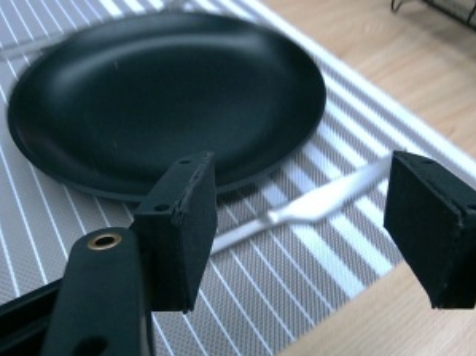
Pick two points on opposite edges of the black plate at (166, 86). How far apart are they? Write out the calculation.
Physical size ≈ 20.3 cm
Edges: (8, 123), (323, 88)
Size in the image = sqrt((323 - 8)^2 + (123 - 88)^2) = 317 px
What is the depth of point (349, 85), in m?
0.30
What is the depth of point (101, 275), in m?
0.06
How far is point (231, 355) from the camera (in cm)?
15.9
